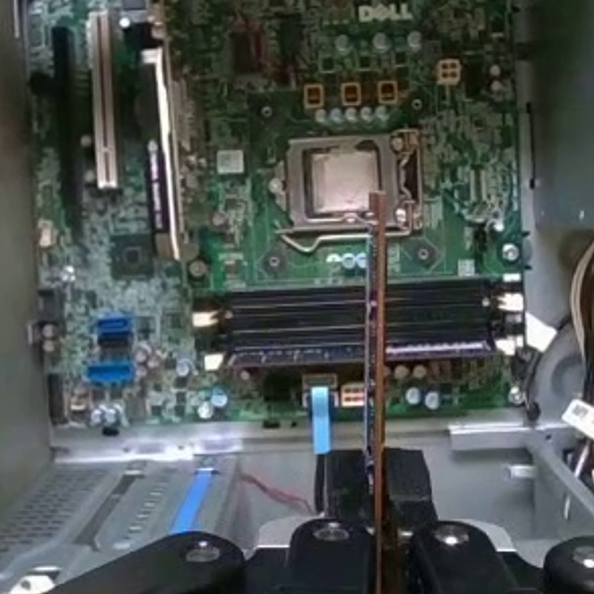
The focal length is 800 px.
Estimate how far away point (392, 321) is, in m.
0.391
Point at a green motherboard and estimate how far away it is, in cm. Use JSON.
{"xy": [333, 86], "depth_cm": 40.2}
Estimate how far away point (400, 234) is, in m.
0.400
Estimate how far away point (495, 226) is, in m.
0.394
